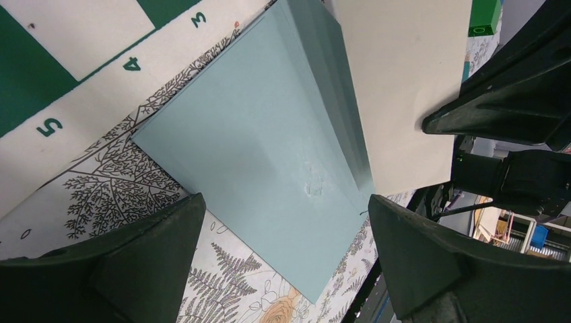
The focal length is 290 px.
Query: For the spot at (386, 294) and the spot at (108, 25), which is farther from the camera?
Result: The spot at (386, 294).
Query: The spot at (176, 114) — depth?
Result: The camera is 0.13 meters from the spot at (176, 114).
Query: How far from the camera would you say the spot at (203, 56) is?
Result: Looks like 0.14 meters.
